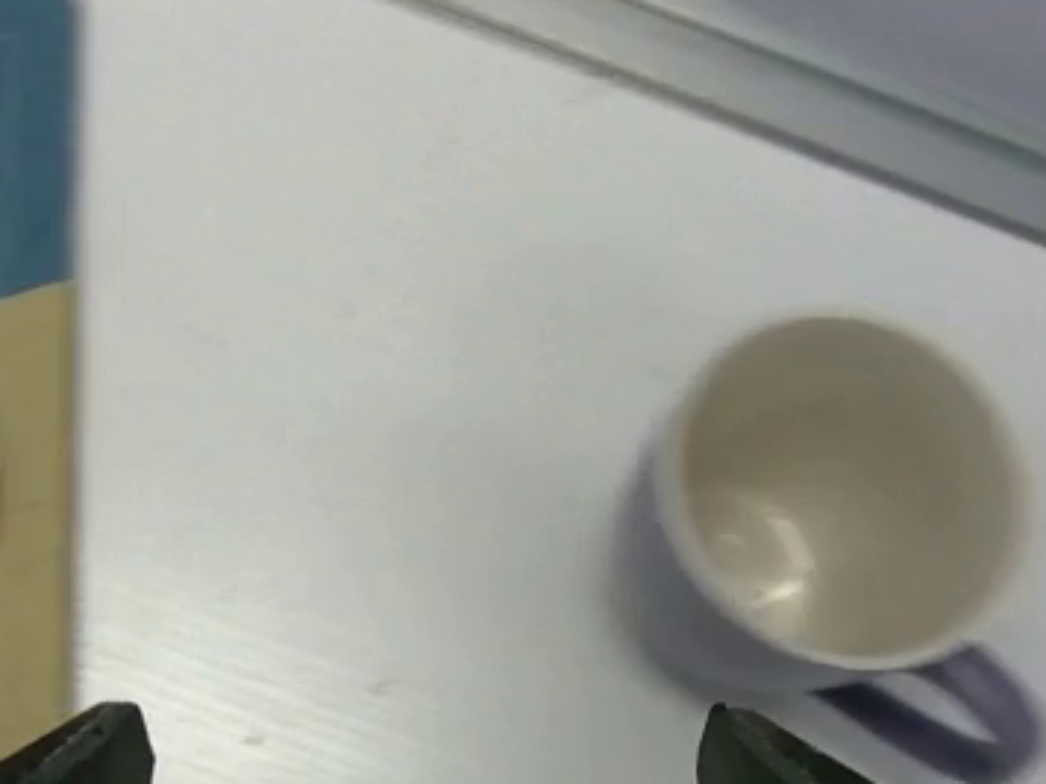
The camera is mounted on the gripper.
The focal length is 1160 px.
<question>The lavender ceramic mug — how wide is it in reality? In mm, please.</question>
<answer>81</answer>
